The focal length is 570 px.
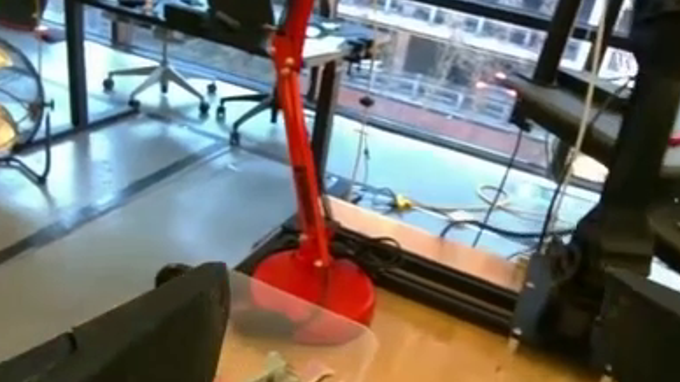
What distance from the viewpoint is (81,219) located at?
7.269 ft

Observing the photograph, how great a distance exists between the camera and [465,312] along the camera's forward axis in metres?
0.68

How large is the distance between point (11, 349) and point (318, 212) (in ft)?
4.50

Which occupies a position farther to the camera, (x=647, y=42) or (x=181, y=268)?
(x=181, y=268)

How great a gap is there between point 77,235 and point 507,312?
1.87 meters

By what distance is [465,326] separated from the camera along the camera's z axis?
0.67m

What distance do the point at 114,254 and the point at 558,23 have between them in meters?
1.66

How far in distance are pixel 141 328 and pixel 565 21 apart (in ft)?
3.83

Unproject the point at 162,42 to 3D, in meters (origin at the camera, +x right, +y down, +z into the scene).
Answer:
(-1.143, -0.954, 3.684)

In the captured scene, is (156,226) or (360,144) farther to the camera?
(360,144)

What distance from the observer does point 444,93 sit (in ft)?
11.28

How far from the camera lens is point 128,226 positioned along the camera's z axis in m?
2.23

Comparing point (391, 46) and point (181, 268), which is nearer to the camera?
point (181, 268)

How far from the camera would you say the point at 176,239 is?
2.21 m

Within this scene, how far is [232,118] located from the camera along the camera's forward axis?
3.32 meters

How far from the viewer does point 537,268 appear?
0.76m

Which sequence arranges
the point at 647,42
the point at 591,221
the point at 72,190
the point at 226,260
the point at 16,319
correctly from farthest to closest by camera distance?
the point at 72,190
the point at 226,260
the point at 16,319
the point at 591,221
the point at 647,42

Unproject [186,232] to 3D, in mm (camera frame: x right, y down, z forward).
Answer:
(-604, 163, 2260)

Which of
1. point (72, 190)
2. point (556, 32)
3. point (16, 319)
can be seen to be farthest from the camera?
point (72, 190)

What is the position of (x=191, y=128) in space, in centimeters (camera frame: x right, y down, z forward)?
(-81.2, -34.2, 314.9)

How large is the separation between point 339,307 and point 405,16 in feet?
9.96

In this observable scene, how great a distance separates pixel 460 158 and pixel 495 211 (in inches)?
24.15

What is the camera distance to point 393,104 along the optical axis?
356.8cm
